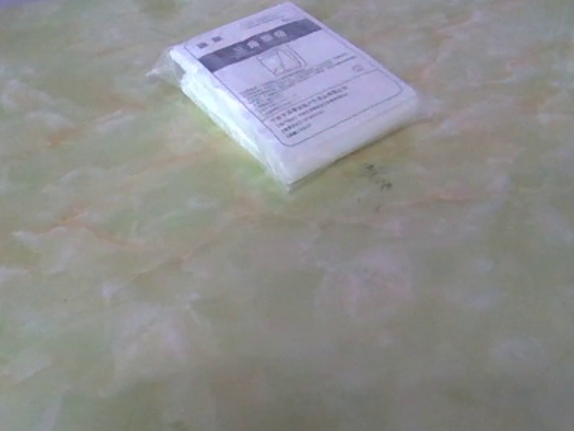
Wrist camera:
How far is the white printed packet located at column 293, row 85 located from the spot at pixel column 9, row 74? Roughly is fine.
Answer: 17 centimeters
Between the spot at pixel column 94, row 362 and the white printed packet located at column 293, row 85, how much farther out is the latter? Roughly is fine.
Answer: 6 centimeters
Estimate the depth separation of the spot at pixel column 458, row 36 relative to the spot at pixel column 279, row 244. Roughly is fine.
Answer: 9 centimeters
Depth to the spot at pixel column 9, row 74, please. Roughly is fine.
Answer: 33 centimeters
What's the depth to the spot at pixel column 146, row 332? Roughly is fine.
Answer: 20 centimeters
Say which is more distant from the camera: the spot at pixel column 169, row 205 or the spot at pixel column 142, row 74.
Answer: the spot at pixel column 142, row 74
